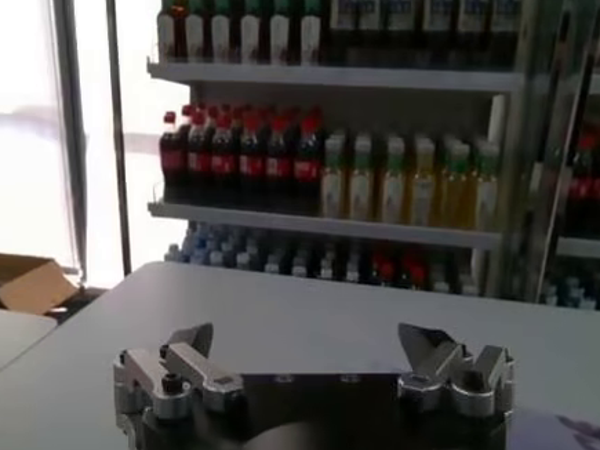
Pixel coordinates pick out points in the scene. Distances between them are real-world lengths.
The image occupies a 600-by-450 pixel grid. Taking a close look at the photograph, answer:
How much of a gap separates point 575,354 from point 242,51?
0.927 meters

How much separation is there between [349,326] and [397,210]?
2.096ft

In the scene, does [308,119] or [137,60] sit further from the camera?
[137,60]

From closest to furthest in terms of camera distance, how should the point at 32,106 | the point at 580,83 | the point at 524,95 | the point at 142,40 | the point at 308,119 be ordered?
1. the point at 580,83
2. the point at 524,95
3. the point at 308,119
4. the point at 142,40
5. the point at 32,106

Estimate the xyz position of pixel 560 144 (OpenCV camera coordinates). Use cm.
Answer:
(50.5, -15.7, 90.0)

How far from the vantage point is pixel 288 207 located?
45.24 inches

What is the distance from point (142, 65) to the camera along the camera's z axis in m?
1.701

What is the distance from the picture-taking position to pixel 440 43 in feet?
3.380

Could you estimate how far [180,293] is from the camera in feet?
1.839

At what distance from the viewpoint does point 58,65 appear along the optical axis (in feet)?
5.803

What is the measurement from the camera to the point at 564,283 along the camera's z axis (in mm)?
1192

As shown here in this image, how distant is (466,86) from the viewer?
3.294ft

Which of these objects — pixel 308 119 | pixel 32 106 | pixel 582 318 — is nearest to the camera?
pixel 582 318

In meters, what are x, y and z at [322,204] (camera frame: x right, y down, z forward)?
(0.053, -0.050, 1.135)

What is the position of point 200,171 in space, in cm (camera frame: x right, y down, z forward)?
(-25.5, -13.6, 115.5)

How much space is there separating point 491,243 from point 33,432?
38.37 inches

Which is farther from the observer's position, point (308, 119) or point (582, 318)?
point (308, 119)

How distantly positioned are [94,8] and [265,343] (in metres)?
1.740

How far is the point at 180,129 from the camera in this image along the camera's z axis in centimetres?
117.7

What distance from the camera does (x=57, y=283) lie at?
6.467ft

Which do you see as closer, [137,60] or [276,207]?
[276,207]

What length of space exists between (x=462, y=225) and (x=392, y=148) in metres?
0.248

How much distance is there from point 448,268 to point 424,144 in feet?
1.234
